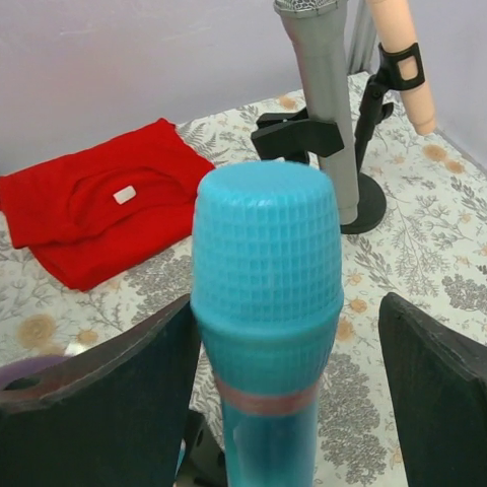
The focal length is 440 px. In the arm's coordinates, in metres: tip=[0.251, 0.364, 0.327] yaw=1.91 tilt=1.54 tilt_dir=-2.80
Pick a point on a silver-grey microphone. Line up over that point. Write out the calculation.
Silver-grey microphone: at (321, 22)
Spot straight below the gripper: (288, 302)
Offset right in the image ≈ 0.019 m
Offset up in the image ≈ 0.205 m
Image right, in the arm's axes = (cos(yaw), sin(yaw)) = (cos(1.91), sin(1.91)) = (-0.333, 0.943)
Image up, in the arm's axes = (-sin(yaw), cos(yaw)) = (-0.943, -0.333)
Move = offset right · image right + offset up · image up = 0.019 · (-0.333, 0.943) + 0.205 · (-0.943, -0.333) = (-0.200, -0.050) m
Target = tip + move = (0.251, 0.364) + (-0.200, -0.050) = (0.051, 0.314) m
Distance to move = √((-0.200)² + (-0.050)²) = 0.206 m
Lined up already (within 0.02 m)? 0.206 ≥ 0.02, so no
